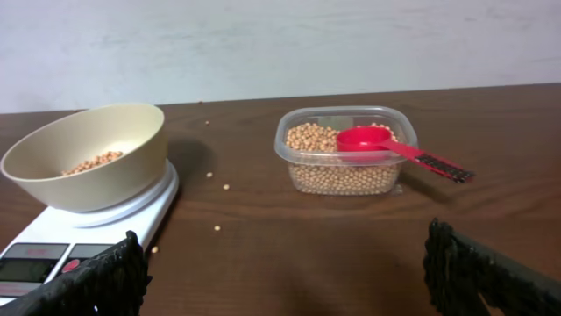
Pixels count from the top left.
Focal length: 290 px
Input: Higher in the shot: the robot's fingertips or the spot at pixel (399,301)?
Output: The robot's fingertips.
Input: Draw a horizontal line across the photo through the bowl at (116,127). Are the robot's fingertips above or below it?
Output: Below.
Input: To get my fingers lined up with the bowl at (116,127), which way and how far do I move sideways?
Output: 229 mm left.
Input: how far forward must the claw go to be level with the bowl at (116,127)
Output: Roughly 304 mm.
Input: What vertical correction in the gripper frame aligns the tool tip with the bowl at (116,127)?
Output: 57 mm down.
